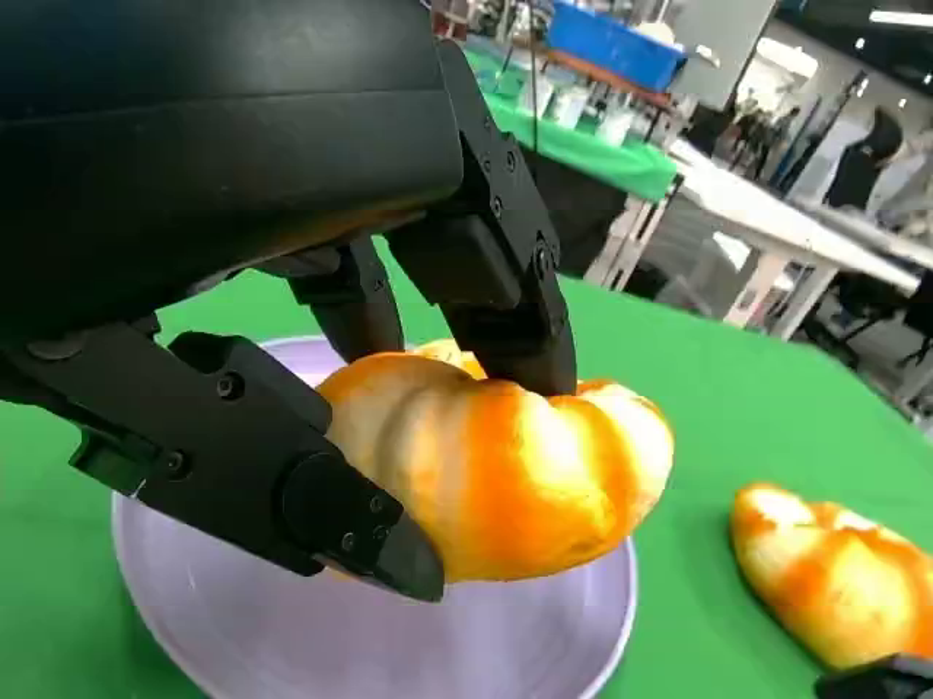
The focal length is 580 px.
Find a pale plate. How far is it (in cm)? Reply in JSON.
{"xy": [191, 613], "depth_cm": 17.0}
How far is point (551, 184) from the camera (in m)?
0.971
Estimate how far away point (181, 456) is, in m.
0.080
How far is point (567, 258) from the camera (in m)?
1.049
